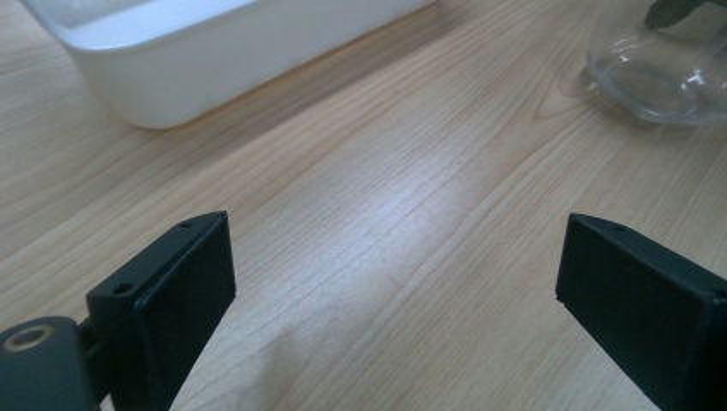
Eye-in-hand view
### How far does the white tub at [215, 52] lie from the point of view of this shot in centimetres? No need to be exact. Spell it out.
Sixteen centimetres.

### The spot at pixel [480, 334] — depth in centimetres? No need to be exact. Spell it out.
Thirteen centimetres.

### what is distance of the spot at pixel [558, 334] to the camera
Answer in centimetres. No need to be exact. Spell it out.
Thirteen centimetres.

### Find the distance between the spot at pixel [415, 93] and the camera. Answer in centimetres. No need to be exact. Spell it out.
Twenty centimetres.

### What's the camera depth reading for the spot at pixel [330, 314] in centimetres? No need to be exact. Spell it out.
Fourteen centimetres.

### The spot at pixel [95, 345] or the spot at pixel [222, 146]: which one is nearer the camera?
The spot at pixel [95, 345].

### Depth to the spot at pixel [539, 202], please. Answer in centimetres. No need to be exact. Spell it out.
Sixteen centimetres.

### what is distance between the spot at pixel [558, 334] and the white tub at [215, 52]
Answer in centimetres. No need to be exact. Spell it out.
Eighteen centimetres.

